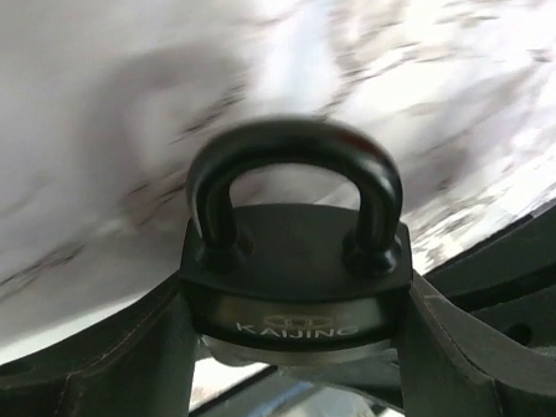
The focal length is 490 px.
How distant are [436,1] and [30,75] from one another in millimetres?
95

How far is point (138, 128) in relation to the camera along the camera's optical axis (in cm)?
10.0

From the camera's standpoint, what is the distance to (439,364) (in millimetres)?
82

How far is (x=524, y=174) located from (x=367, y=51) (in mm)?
230

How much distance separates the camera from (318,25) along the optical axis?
105 millimetres

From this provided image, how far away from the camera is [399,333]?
0.401 ft

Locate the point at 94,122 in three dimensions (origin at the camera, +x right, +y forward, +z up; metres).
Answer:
(-0.034, 0.093, 0.016)

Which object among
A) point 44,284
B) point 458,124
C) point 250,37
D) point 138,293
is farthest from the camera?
point 458,124

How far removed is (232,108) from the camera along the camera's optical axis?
0.360 feet

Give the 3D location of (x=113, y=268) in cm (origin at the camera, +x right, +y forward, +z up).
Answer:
(-4.2, 13.0, -1.6)

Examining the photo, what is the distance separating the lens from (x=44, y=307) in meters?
0.125

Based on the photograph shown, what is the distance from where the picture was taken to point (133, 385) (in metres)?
0.088

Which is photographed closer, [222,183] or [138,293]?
[222,183]

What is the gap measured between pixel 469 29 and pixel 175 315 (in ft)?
0.376

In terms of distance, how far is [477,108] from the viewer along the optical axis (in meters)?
0.185

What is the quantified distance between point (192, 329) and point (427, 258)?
0.746ft

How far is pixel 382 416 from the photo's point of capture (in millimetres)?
885

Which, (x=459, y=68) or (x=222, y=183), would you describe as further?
(x=459, y=68)

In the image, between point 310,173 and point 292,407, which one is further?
point 292,407

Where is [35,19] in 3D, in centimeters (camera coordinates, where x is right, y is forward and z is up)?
(-3.5, 7.3, 2.7)

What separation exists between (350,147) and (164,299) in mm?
60

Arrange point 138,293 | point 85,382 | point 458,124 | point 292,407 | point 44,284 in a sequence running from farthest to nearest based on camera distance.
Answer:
point 292,407 > point 458,124 > point 138,293 > point 44,284 > point 85,382
